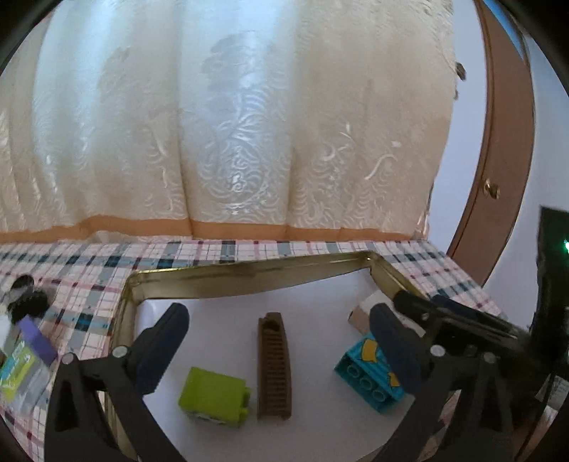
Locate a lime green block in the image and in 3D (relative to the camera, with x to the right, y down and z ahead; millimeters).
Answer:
(213, 396), at (-40, 95, 106)

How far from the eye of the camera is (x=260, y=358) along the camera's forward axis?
0.513 ft

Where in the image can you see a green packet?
(18, 366)

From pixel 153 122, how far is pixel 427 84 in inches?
16.44

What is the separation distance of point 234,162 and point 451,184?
0.56 meters

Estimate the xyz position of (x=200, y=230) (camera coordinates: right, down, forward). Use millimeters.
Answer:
(-119, -20, 319)

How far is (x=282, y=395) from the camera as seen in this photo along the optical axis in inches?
5.13

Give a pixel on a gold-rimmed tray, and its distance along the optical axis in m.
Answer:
(249, 280), 0.225 m

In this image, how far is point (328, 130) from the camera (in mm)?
270

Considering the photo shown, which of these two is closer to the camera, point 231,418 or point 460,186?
point 231,418

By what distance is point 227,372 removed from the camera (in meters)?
0.15

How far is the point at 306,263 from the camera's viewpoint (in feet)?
0.80

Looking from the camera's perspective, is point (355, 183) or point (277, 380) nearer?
point (277, 380)

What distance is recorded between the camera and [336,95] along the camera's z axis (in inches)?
9.49

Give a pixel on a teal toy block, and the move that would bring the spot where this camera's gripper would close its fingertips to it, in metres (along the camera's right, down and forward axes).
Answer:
(370,376), offset (0.073, 0.070, 0.006)

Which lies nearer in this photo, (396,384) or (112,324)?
(396,384)

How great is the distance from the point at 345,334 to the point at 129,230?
1.116ft

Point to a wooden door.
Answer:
(497, 160)

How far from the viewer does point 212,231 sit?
1.059ft

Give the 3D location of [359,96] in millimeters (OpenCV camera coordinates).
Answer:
(115, -206, 240)

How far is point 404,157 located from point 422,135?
60 millimetres

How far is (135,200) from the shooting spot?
0.875 ft
